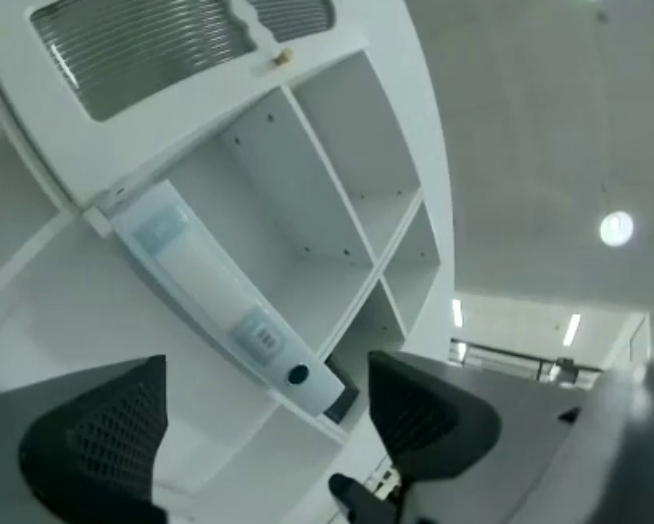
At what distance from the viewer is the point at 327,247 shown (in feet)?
1.883

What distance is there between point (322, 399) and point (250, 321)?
0.514 ft

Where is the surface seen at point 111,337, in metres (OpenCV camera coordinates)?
(-0.416, 0.167, 0.362)

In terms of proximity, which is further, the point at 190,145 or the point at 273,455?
the point at 273,455

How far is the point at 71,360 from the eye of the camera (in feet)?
0.987

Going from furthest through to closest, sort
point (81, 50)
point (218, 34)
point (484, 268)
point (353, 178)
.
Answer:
point (484, 268)
point (353, 178)
point (218, 34)
point (81, 50)

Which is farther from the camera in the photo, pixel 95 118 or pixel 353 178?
pixel 353 178

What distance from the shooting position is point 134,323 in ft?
1.295

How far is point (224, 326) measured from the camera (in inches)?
7.86

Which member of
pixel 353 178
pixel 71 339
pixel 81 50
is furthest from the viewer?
pixel 353 178

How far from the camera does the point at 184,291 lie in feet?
0.570

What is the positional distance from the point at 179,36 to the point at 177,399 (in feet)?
2.308

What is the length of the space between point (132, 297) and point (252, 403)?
45.4 centimetres

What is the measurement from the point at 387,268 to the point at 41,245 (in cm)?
94.1

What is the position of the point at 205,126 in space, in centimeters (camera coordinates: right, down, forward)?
(-14.3, -16.6, 24.3)

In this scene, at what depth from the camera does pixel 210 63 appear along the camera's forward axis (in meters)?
0.222

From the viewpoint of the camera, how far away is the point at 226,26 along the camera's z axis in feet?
0.746

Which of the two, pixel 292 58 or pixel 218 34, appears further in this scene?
pixel 292 58

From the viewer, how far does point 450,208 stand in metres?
1.835

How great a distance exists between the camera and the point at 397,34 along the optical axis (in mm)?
1225

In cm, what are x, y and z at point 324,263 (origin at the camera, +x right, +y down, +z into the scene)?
(-0.5, 0.4, 62.0)

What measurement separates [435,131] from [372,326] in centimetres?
155.2

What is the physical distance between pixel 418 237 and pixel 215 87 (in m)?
0.738
